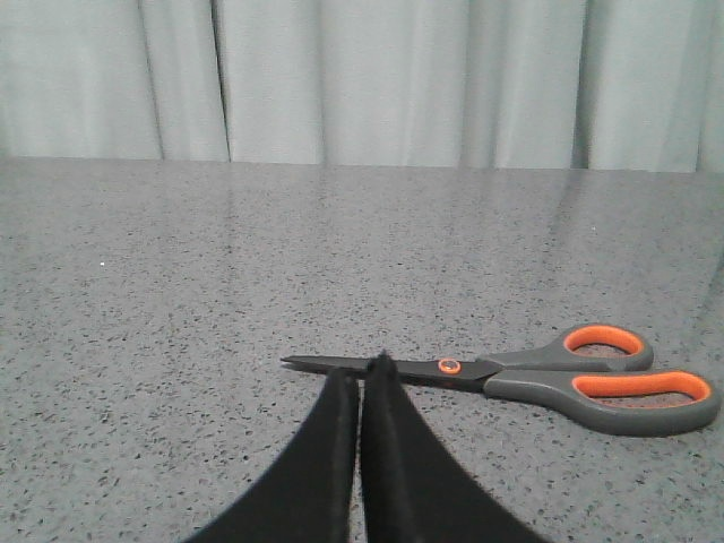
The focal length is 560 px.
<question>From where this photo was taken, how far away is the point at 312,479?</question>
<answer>2.9 in</answer>
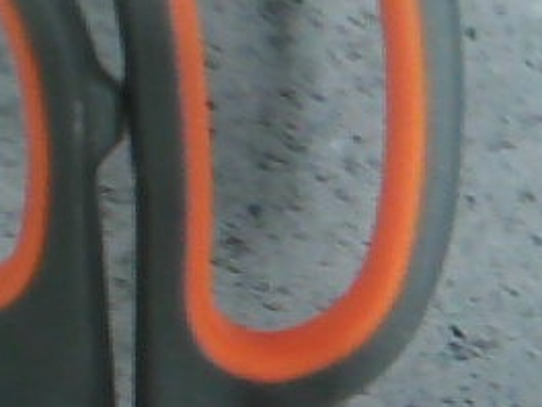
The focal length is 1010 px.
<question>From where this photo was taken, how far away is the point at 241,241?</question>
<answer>8.7 in</answer>
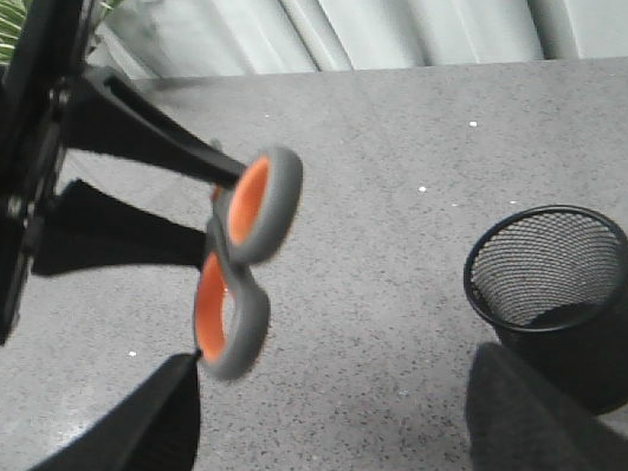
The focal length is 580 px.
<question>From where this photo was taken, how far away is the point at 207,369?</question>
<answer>7.5 in</answer>
